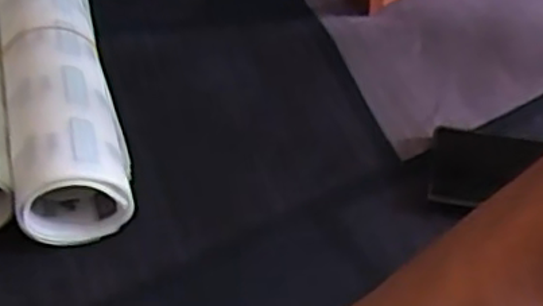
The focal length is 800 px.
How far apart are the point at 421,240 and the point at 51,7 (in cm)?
38.2

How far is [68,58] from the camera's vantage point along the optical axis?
2.149 ft

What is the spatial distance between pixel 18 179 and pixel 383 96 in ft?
0.986

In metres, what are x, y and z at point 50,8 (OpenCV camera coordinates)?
(-0.191, -0.126, 0.705)

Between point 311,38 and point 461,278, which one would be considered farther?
point 311,38

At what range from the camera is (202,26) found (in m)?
0.769

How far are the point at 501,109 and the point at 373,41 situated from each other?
14.2cm

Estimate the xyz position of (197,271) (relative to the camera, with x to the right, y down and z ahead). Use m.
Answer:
(-0.050, 0.081, 0.556)

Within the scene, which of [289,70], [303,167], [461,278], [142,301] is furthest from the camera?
[289,70]

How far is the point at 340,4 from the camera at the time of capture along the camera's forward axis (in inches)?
30.81

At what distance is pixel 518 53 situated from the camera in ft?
2.259

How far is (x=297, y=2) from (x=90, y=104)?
265 millimetres

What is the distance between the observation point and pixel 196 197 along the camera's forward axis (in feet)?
1.978

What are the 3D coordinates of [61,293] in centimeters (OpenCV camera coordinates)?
(-14.0, 9.3, 55.4)

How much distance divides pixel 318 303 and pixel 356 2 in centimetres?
36.9

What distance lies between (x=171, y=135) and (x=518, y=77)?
11.71 inches

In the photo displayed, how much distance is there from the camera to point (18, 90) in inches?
24.80

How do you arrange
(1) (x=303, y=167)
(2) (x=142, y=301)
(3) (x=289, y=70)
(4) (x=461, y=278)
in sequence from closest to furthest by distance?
1. (4) (x=461, y=278)
2. (2) (x=142, y=301)
3. (1) (x=303, y=167)
4. (3) (x=289, y=70)

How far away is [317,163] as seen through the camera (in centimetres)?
62.9

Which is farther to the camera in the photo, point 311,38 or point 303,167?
point 311,38

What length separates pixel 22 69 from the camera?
644 millimetres

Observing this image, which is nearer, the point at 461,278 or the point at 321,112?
the point at 461,278

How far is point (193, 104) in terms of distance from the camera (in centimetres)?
67.8
